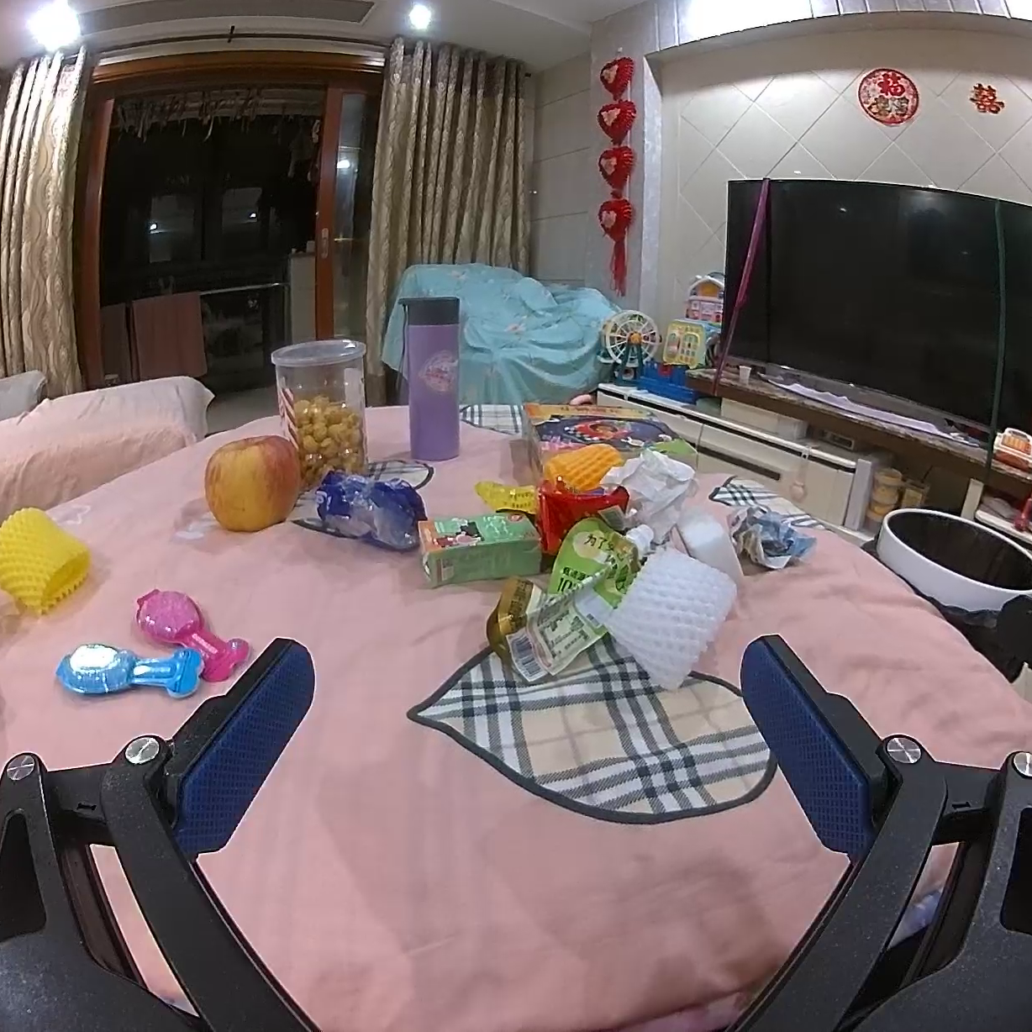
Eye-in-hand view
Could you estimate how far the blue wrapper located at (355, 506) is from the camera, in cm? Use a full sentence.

The camera sees the blue wrapper located at (355, 506) at a depth of 38.1 cm.

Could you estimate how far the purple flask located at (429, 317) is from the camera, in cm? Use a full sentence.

The camera sees the purple flask located at (429, 317) at a depth of 56.2 cm.

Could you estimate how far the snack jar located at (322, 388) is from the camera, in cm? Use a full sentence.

The camera sees the snack jar located at (322, 388) at a depth of 49.5 cm.

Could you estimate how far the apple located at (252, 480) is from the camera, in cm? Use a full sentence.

The camera sees the apple located at (252, 480) at a depth of 39.7 cm.

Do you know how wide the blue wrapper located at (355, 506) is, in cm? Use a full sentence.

The real-world width of the blue wrapper located at (355, 506) is close to 4.8 cm.

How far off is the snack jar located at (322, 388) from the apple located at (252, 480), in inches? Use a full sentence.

Going straight from the apple located at (252, 480) to the snack jar located at (322, 388) covers 5.5 in.

